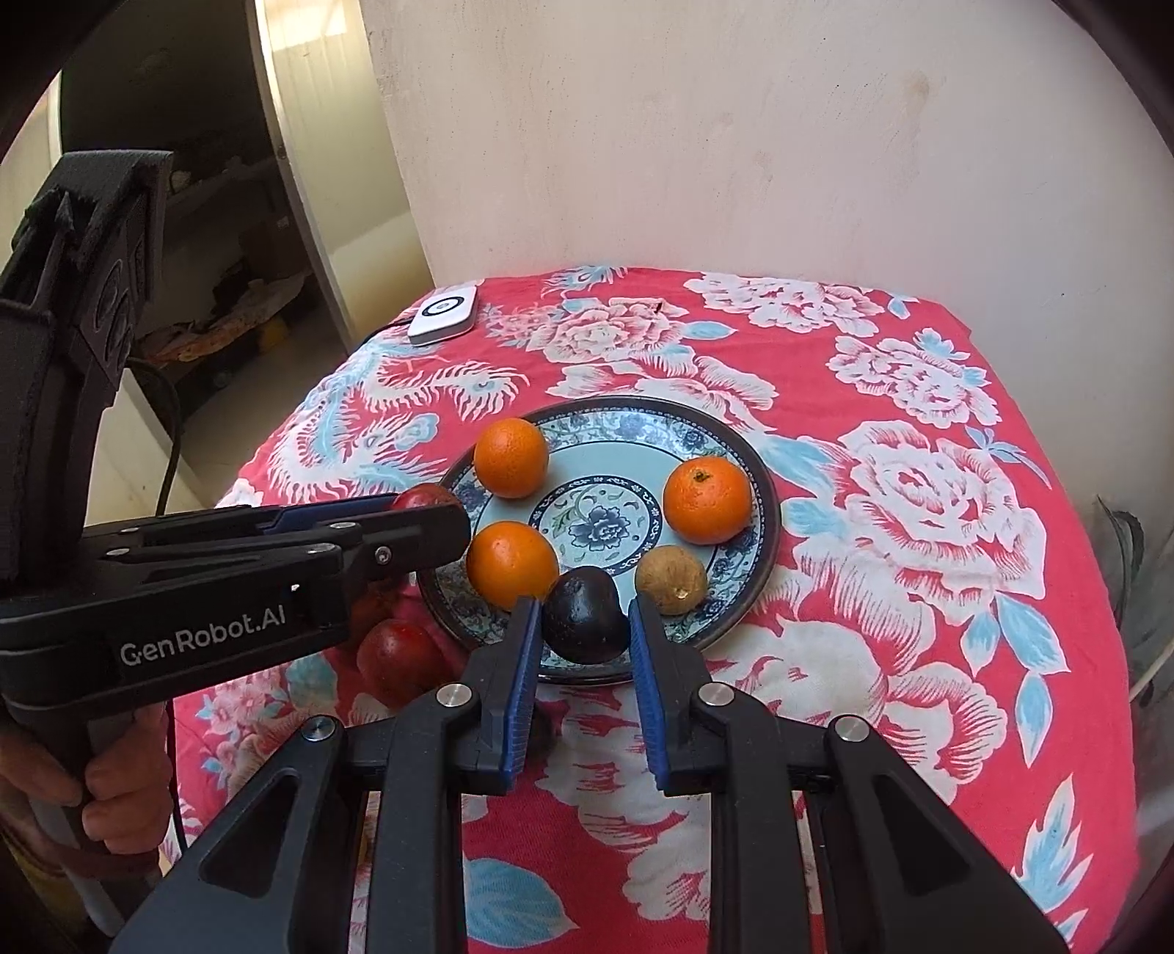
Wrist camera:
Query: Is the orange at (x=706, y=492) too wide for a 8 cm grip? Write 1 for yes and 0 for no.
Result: 0
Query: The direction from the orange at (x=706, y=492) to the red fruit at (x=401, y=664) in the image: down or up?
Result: down
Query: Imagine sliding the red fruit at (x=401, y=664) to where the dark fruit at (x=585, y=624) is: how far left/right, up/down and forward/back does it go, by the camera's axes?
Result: right 6.0 cm; up 2.1 cm; back 1.5 cm
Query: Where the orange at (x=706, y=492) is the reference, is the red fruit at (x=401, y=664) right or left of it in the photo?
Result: left
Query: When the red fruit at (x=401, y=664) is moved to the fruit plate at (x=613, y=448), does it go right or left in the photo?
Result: right
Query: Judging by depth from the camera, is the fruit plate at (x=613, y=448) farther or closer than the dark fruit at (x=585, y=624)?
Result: farther
